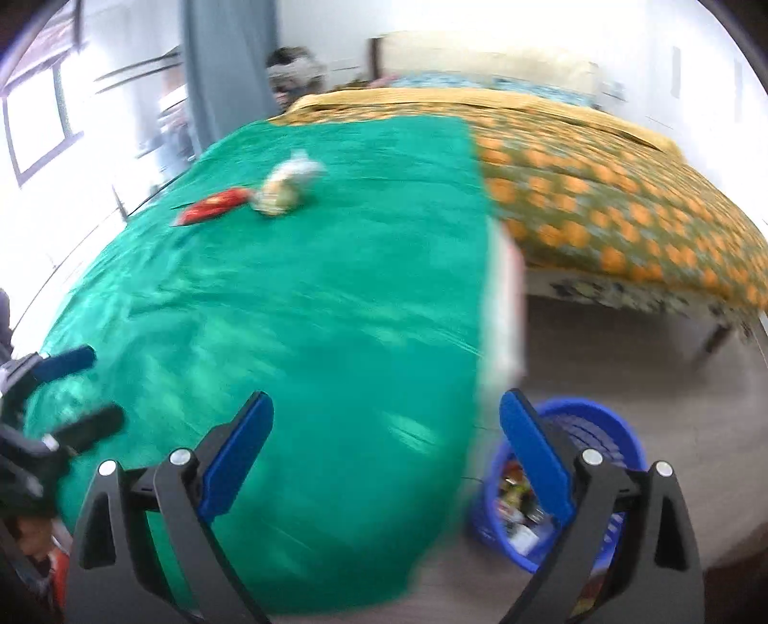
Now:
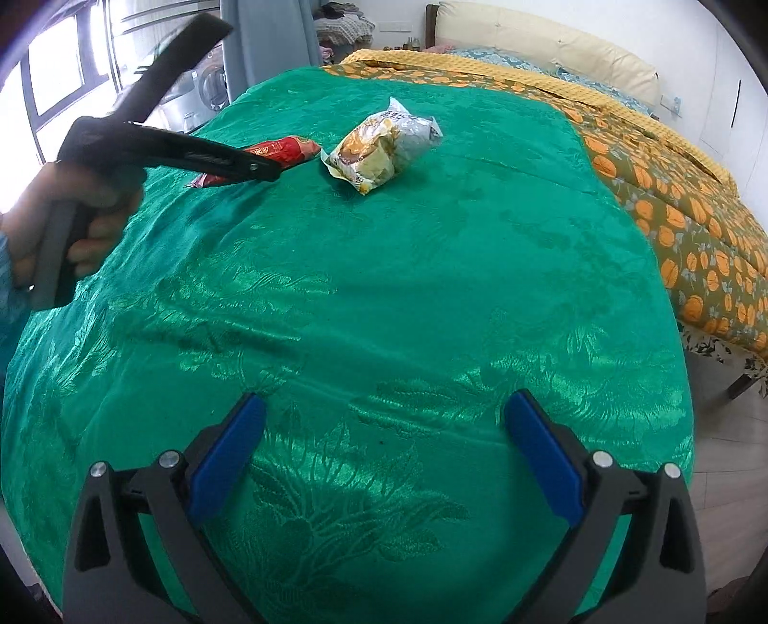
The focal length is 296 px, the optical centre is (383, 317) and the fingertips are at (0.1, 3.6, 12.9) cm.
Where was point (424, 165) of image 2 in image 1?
[320, 191]
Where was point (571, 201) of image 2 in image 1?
[435, 193]
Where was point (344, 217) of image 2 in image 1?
[264, 232]
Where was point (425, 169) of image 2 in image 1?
[321, 193]
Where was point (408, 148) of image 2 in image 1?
[303, 183]
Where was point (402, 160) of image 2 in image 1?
[300, 191]
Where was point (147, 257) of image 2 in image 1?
[147, 271]
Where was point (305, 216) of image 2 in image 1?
[241, 236]
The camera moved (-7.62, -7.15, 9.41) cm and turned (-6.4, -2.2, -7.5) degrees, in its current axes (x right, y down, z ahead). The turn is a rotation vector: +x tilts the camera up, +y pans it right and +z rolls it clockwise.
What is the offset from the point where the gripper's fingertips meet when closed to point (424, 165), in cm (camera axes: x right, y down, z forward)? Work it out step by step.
In image 1: (320, 191)
Lens distortion: too large to triangulate
Estimated depth ≈ 23.1 cm
Right of the camera ≈ 3.5 cm
Down from the camera ≈ -13.1 cm
Offset = (right, down, depth) - fingertips = (3.5, -13.1, 23.1) - (0.1, 3.6, 12.9) = (3.4, -16.7, 10.2) cm
Is that point where the fingertips would close? no
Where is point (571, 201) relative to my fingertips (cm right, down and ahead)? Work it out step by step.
In image 1: (435, 193)
Lens distortion: too large to triangulate
Estimated depth ≈ 20.3 cm
Right of the camera ≈ 16.2 cm
Down from the camera ≈ -10.0 cm
Offset = (right, down, depth) - fingertips = (16.2, -10.0, 20.3) - (0.1, 3.6, 12.9) = (16.1, -13.6, 7.4) cm
Is that point where the fingertips would close? no
